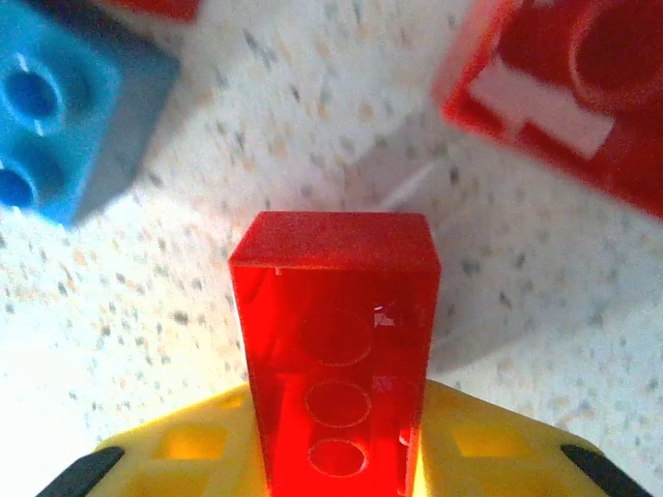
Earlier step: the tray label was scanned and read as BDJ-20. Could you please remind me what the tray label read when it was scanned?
The tray label read BDJ-20.

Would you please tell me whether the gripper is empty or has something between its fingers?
Something between its fingers

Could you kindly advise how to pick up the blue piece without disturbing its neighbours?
Grip it gently by two opposite sides and lift it straight up, keeping clear of the nearby pieces.

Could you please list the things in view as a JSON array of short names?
["red toy brick between the gripper fingers", "red toy brick at the upper right", "blue toy brick", "part of a red object at the top edge", "yellow gripper fingers with dark tips", "speckled pale surface"]

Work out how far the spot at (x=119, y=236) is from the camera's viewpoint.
92mm.

